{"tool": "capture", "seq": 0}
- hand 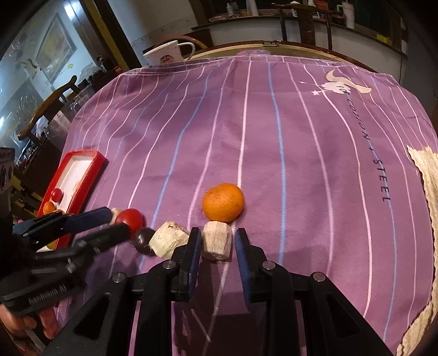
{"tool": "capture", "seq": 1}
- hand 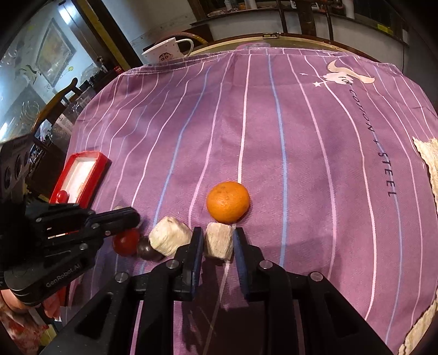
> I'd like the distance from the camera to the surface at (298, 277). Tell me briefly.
That's 68mm.
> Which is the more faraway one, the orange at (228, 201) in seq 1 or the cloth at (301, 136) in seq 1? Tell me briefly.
That's the cloth.
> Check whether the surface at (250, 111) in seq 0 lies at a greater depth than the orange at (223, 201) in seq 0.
yes
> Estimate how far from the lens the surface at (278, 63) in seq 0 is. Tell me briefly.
Around 283mm.
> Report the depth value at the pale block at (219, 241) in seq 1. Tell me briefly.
Close to 116mm.
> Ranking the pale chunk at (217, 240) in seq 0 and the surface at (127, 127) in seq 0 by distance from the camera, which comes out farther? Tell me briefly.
Looks like the surface at (127, 127) in seq 0.
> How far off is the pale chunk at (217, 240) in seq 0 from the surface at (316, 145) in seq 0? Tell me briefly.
Roughly 143mm.
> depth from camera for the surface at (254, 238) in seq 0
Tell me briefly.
I'd estimate 132mm.
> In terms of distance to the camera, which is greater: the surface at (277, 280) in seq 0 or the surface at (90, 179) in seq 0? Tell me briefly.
The surface at (90, 179) in seq 0 is further away.
